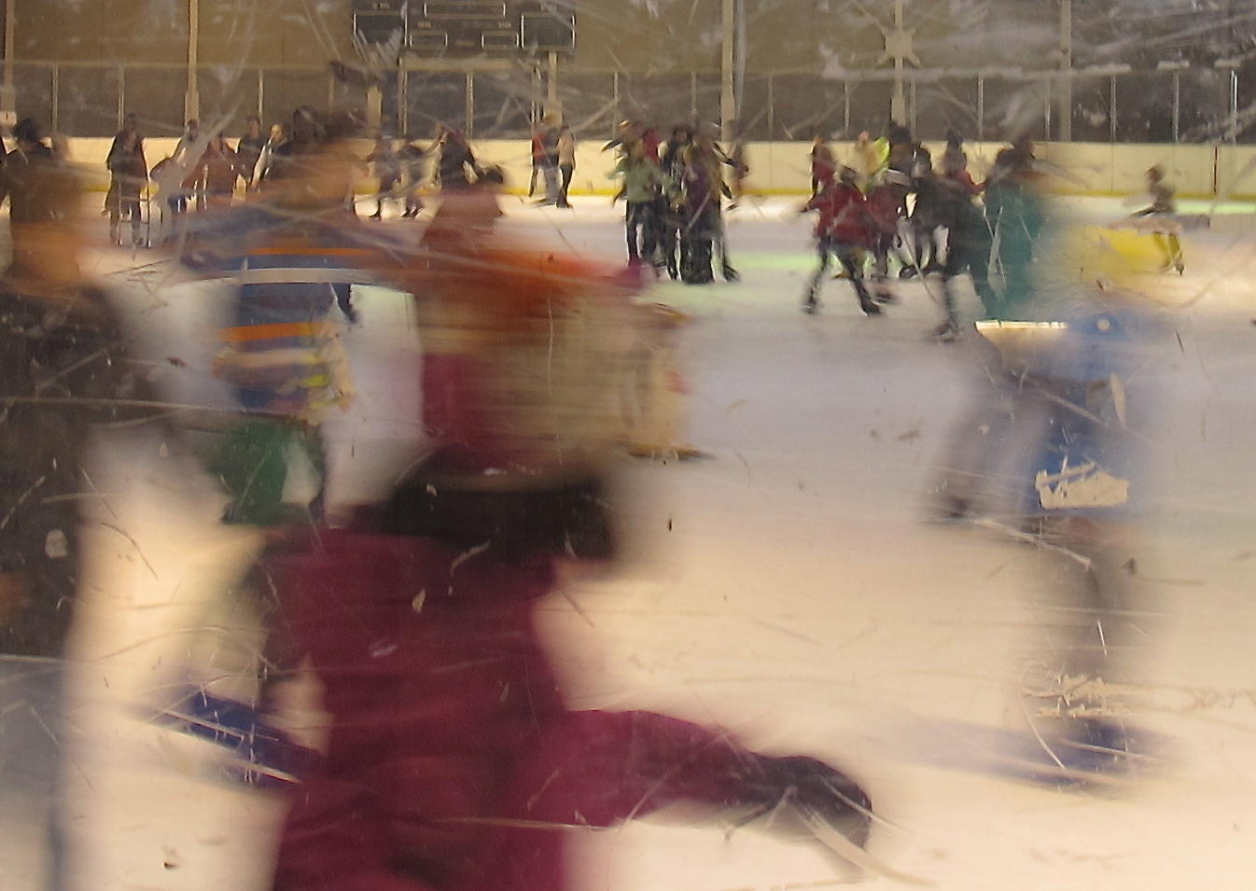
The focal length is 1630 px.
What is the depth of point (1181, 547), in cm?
456.4
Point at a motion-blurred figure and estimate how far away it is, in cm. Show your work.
Pixel: (1073, 490)
Endpoints: (1069, 241), (1077, 779)
Span in the image = sqrt((1077 - 1069)^2 + (779 - 241)^2) = 538 px
True span ≈ 150.0 cm
Depth = focal length * true span / span in the image = 1630 * 150.0 / 538 = 454.5 cm
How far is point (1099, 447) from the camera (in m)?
4.537
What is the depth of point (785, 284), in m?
4.469
